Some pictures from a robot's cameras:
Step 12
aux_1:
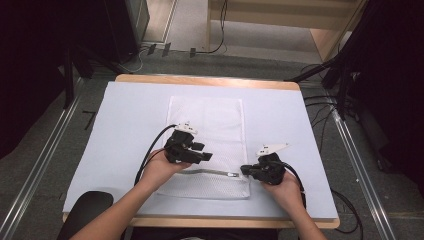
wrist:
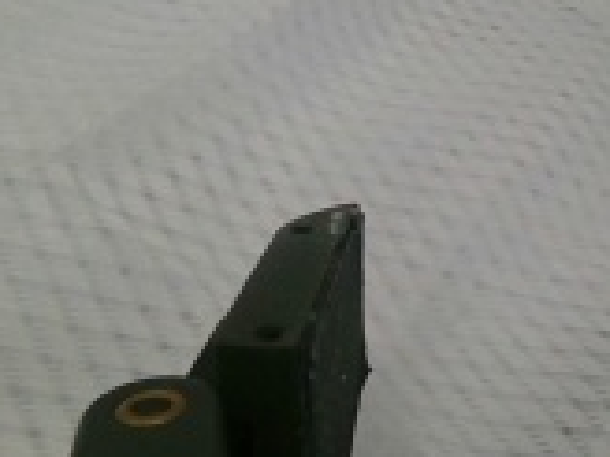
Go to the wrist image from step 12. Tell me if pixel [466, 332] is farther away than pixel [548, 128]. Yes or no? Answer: No.
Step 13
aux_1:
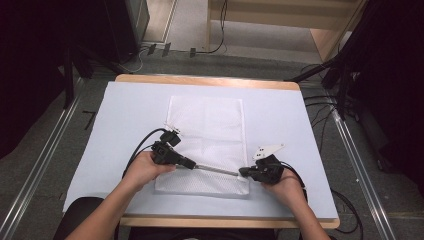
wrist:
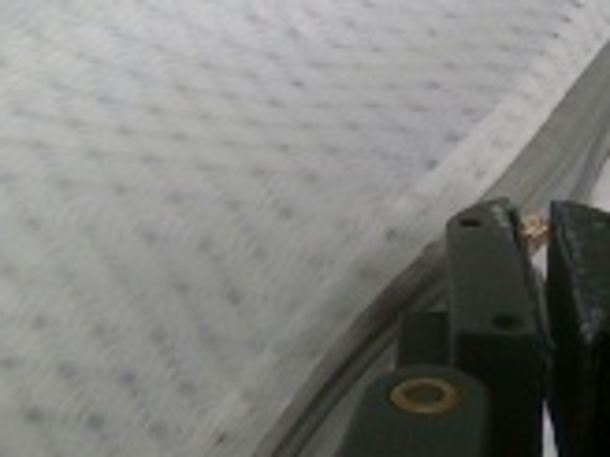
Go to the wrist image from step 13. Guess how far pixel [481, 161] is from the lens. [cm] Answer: Roughly 15.0 cm.
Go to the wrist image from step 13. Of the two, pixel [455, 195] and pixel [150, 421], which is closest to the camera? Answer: Pixel [150, 421].
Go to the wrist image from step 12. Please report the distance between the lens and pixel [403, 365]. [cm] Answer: Roughly 16.4 cm.
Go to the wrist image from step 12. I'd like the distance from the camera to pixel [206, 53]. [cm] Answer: Roughly 19.2 cm.
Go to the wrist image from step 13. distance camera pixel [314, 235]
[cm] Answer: Roughly 13.4 cm.
